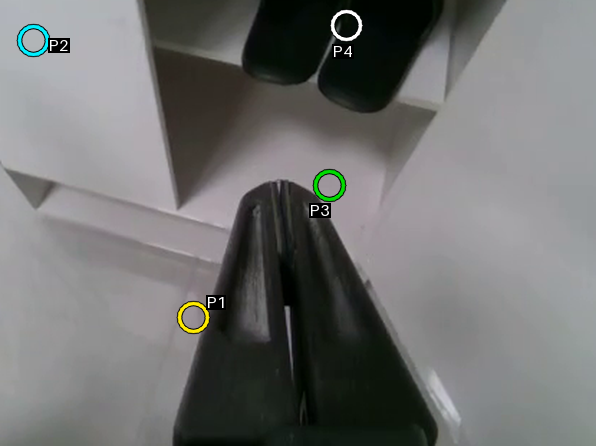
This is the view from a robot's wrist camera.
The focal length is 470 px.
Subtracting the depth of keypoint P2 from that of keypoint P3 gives 10.0 inches.
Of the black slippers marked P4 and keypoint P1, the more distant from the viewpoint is keypoint P1.
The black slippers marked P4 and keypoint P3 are 10.4 inches apart.
